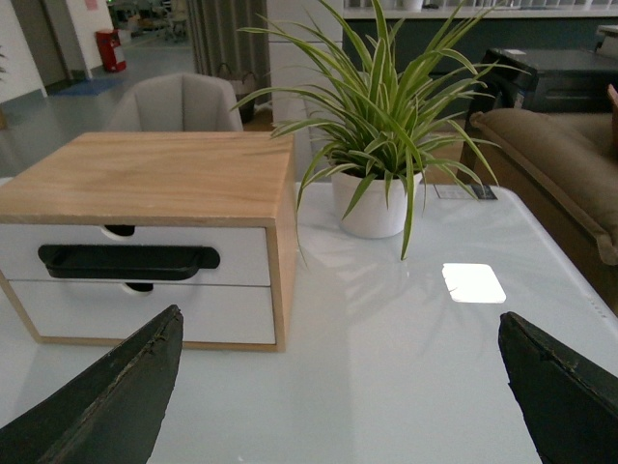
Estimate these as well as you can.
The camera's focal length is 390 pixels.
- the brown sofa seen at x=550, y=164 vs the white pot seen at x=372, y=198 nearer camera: the white pot
